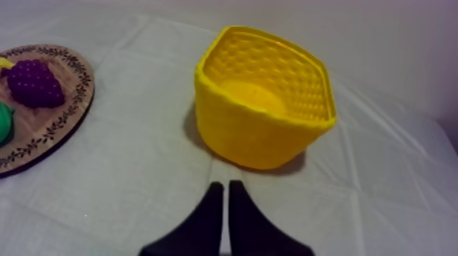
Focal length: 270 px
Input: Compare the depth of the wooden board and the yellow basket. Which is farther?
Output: the yellow basket
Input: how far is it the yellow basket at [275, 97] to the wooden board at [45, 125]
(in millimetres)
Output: 380 mm
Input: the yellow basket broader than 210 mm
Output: no
